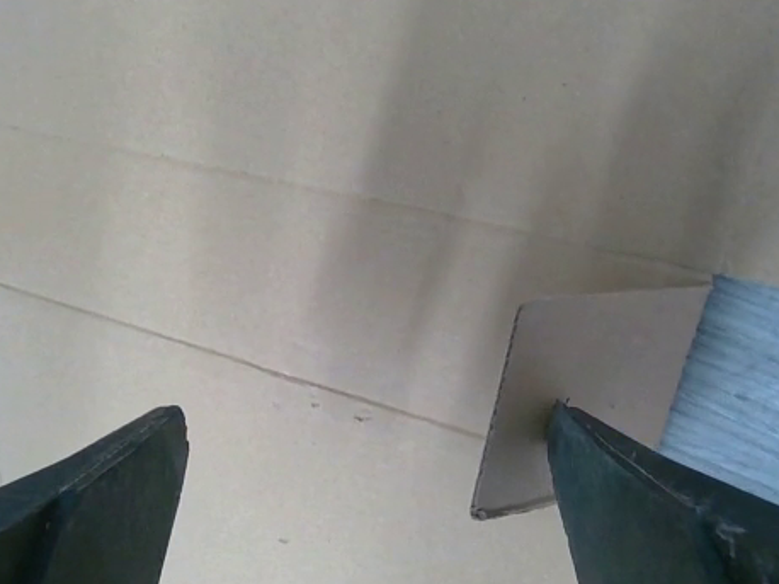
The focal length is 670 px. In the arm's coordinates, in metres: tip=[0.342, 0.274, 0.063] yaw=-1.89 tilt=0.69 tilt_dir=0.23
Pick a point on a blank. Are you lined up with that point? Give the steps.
Blank: pixel (261, 176)
Where the gripper would land, going straight down: (431, 350)
Error right in the image ≈ -0.053 m
Error up in the image ≈ 0.048 m
Image right, in the arm's axes = (cos(yaw), sin(yaw)) = (cos(-1.89), sin(-1.89)) = (-0.314, -0.949)
Image up, in the arm's axes = (-sin(yaw), cos(yaw)) = (0.949, -0.314)
Move = error right × image right + error up × image up = -0.053 × (-0.314, -0.949) + 0.048 × (0.949, -0.314) = (0.062, 0.035) m
New position = tip + move = (0.342, 0.274) + (0.062, 0.035) = (0.404, 0.309) m
Length of the move = √(0.062² + 0.035²) = 0.071 m
Lined up (within 0.02 m)? 0.071 ≥ 0.02, so no
